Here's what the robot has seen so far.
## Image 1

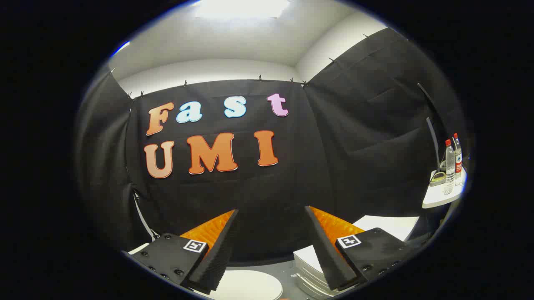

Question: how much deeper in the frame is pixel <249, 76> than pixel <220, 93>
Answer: 0.642 meters.

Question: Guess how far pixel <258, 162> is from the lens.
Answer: Looks like 1.029 meters.

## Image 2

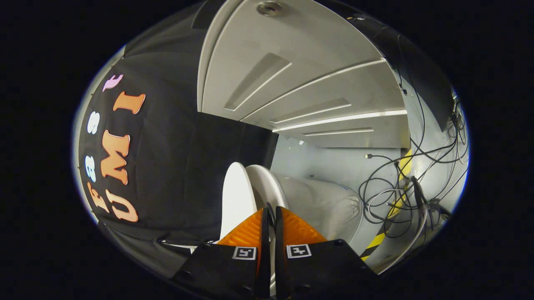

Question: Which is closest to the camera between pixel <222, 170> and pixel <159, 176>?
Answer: Pixel <159, 176>.

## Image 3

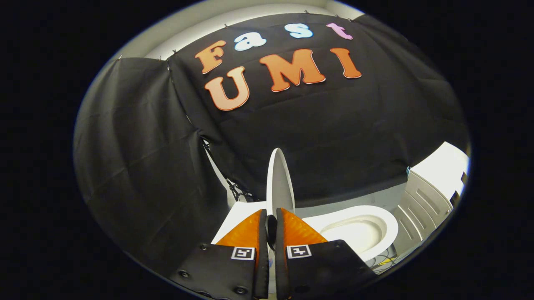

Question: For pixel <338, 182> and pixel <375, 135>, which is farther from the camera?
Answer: The farther one is pixel <338, 182>.

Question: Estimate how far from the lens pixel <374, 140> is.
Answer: It's 0.831 meters away.

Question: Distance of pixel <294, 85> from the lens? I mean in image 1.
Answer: It's about 1.350 meters away.

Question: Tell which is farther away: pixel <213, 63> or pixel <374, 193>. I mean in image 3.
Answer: Pixel <374, 193> sits farther back.

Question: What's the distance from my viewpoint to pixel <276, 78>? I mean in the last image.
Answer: Looks like 0.714 meters.

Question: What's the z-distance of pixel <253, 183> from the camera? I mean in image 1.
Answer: Pixel <253, 183> sits about 0.993 meters away.

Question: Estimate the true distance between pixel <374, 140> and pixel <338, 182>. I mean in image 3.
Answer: 0.527 meters or so.

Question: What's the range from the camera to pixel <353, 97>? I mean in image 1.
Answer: 0.918 meters.

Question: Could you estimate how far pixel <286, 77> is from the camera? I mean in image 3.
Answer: Pixel <286, 77> sits about 0.710 meters away.

